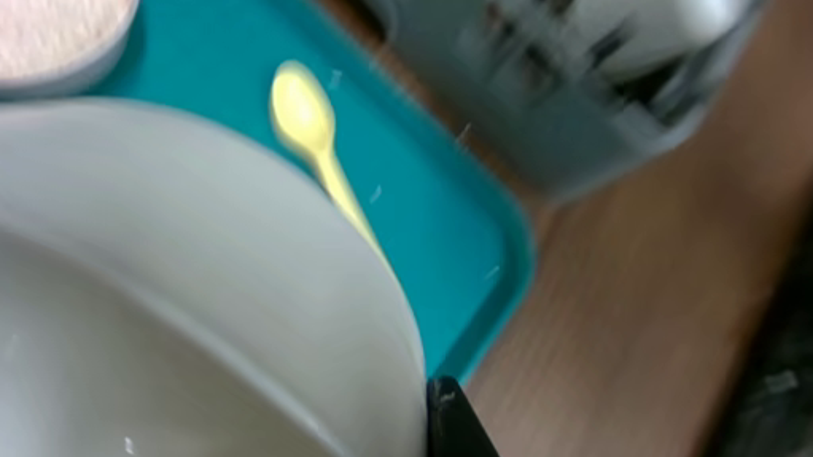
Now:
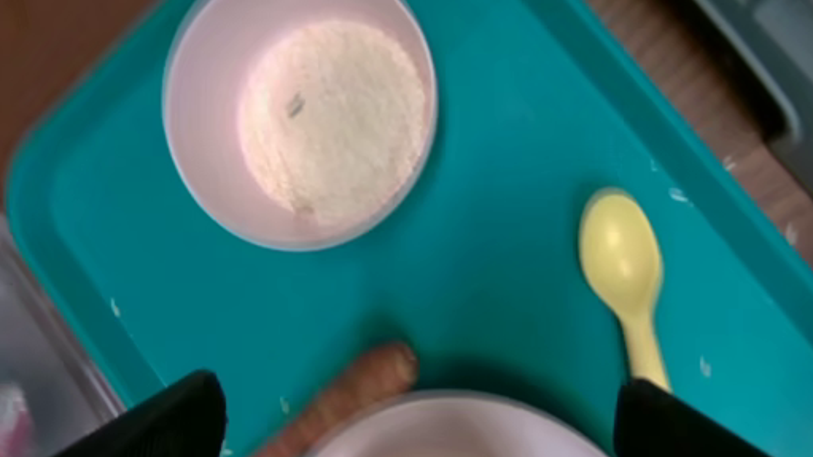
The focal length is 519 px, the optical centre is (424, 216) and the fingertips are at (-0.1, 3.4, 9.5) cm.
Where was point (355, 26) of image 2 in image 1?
out of view
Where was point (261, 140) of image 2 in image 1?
out of view
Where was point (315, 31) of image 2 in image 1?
out of view
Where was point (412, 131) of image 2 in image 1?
[116, 14]
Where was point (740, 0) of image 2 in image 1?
out of view
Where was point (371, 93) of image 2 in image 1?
out of view
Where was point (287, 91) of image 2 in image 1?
out of view
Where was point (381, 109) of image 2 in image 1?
[81, 3]
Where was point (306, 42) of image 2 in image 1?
out of view
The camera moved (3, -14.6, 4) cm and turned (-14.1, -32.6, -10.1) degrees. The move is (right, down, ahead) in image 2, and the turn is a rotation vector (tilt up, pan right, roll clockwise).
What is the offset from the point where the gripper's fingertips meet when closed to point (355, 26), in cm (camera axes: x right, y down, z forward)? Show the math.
Match in image 1: out of view, so can't triangulate
Estimated depth ≈ 22.8 cm
Right of the camera = (x - centre x) × depth / focal length = (355 - 424) × 22.8 / 519 = -3.0 cm
Down from the camera = (y - centre y) × depth / focal length = (26 - 216) × 22.8 / 519 = -8.3 cm
From the fingertips = (right, down, depth) - fingertips = (-3.0, -8.3, 22.8) - (-0.1, 3.4, 9.5) = (-2.9, -11.7, 13.3) cm
Would closing now pinch that exact spot? no
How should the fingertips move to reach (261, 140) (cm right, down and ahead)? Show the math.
Match in image 1: out of view, so can't triangulate
Estimated depth ≈ 25.1 cm
Right of the camera = (x - centre x) × depth / focal length = (261 - 424) × 25.1 / 519 = -7.9 cm
Down from the camera = (y - centre y) × depth / focal length = (140 - 216) × 25.1 / 519 = -3.7 cm
From the fingertips = (right, down, depth) - fingertips = (-7.9, -3.7, 25.1) - (-0.1, 3.4, 9.5) = (-7.8, -7.1, 15.6) cm
Would closing now pinch that exact spot? no
